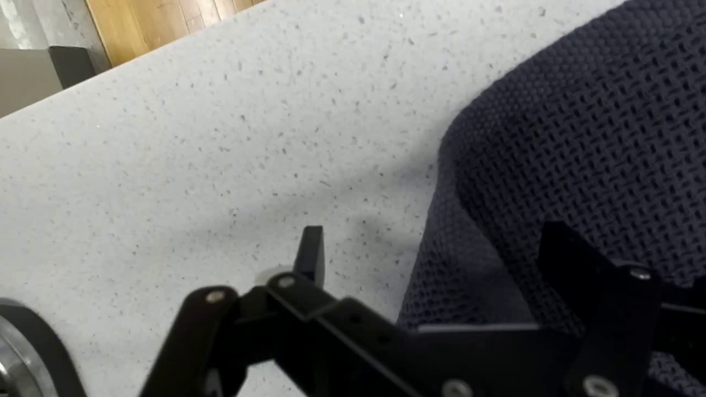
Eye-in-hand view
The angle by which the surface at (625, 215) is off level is 3°.
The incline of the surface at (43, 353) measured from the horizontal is 64°.
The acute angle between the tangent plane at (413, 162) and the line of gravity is 90°.
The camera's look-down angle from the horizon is 63°.
